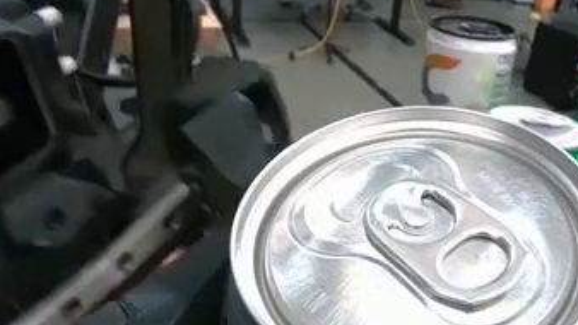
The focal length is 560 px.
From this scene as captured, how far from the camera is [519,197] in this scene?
0.082 metres

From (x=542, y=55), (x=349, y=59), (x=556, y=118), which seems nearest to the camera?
(x=556, y=118)

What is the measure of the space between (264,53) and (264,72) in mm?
3636

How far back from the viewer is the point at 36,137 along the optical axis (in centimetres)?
17.4

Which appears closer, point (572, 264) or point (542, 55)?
point (572, 264)

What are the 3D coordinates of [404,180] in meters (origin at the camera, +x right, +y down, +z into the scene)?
(0.019, 0.003, 0.087)

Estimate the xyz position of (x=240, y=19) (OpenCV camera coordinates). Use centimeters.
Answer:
(-33.0, -102.5, 410.1)

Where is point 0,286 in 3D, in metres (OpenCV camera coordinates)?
(-0.077, 0.034, 0.165)

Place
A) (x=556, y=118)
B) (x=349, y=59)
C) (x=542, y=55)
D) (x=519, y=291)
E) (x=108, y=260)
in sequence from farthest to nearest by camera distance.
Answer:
(x=349, y=59), (x=542, y=55), (x=556, y=118), (x=108, y=260), (x=519, y=291)

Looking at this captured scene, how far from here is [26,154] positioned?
173 millimetres

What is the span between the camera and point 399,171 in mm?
89

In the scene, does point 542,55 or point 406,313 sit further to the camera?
point 542,55

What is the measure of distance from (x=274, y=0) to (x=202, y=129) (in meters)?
4.401

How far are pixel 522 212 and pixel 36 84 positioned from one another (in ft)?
0.462

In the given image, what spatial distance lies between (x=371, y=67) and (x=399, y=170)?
3.731 metres

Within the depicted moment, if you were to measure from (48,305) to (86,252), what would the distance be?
0.060 feet

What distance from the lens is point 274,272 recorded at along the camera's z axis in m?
0.079

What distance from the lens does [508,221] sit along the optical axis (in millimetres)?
79

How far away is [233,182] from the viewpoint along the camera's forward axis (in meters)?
0.181

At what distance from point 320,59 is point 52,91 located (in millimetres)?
3673

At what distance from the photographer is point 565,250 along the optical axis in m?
0.075

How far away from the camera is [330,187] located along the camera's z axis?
3.52 inches
